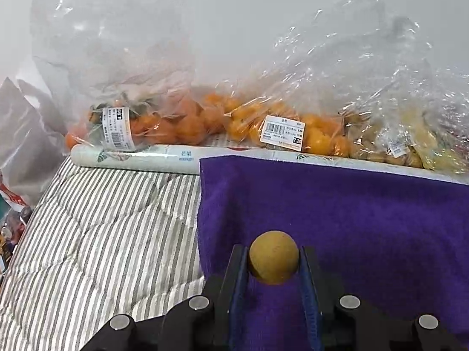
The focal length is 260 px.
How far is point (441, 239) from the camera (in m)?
0.257
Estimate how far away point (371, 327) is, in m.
0.065
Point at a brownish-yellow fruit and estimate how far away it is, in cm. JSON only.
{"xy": [273, 256], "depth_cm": 11.2}
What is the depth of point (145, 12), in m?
0.173
